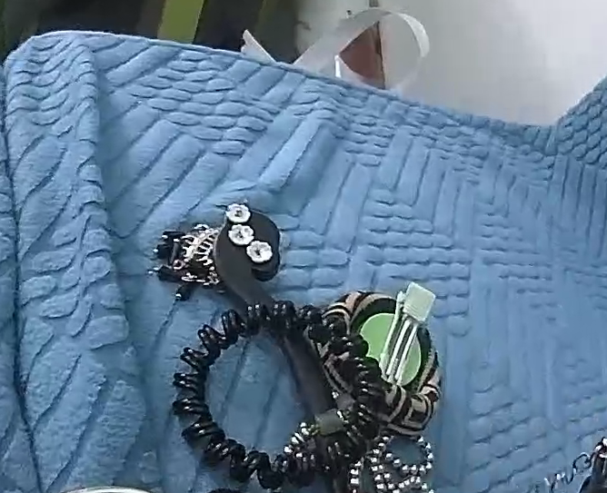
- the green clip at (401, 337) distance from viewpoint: 18.1 centimetres
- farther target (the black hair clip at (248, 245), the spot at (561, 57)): the spot at (561, 57)
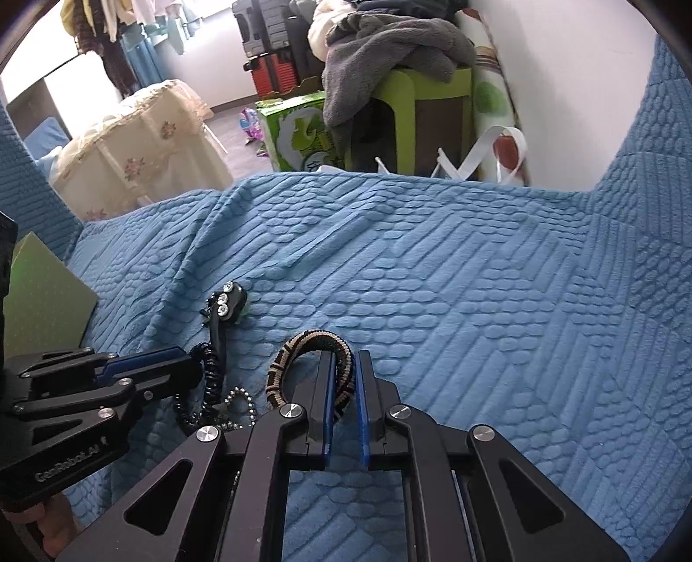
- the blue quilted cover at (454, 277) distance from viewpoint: 16.3 centimetres
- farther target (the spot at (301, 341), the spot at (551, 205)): the spot at (551, 205)
